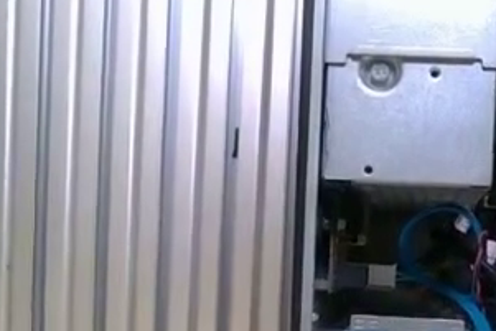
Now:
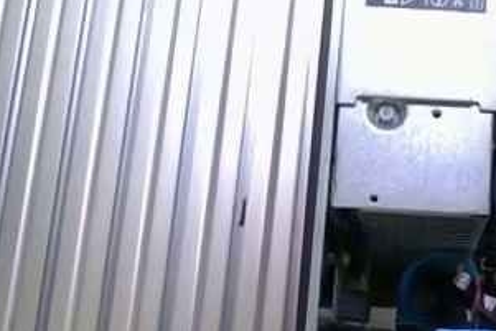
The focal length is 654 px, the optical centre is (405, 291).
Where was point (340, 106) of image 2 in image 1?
[328, 65]
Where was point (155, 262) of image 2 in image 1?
[148, 199]
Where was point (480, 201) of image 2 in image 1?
[481, 171]
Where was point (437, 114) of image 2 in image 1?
[436, 73]
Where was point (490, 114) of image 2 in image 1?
[493, 72]
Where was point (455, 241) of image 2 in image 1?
[456, 196]
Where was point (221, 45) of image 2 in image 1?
out of view
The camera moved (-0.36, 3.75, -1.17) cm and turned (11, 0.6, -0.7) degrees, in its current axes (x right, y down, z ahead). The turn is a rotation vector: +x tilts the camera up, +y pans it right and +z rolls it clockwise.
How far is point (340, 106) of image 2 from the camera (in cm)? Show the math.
Same point in image 1: (328, 65)
Lens distortion: small
Corrected for the turn = (328, 65) rotated by (-11, -0.6, 0.7) degrees = (327, 197)
Disparity in y = 197 - 106 = 91 px
Pixels from centre = 197 - 291 = -94 px
Depth = (focal length * move down - pixels from centre * move ahead) / disparity = (654 * 3.75 - (-94) * (-1.17)) / 91 = (2452.5 - 109.98) / 91 = 2342.52 / 91 = 25.7 cm
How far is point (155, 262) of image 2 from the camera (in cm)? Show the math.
Same point in image 1: (148, 199)
Lens distortion: small
Corrected for the turn = (148, 199) rotated by (-11, -0.6, 0.7) degrees = (143, 322)
Disparity in y = 322 - 262 = 60 px
Pixels from centre = 322 - 291 = 31 px
Depth = (focal length * move down - pixels from centre * move ahead) / disparity = (654 * 3.75 - 31 * (-1.17)) / 60 = (2452.5 - (-36.27)) / 60 = 2488.77 / 60 = 41.5 cm
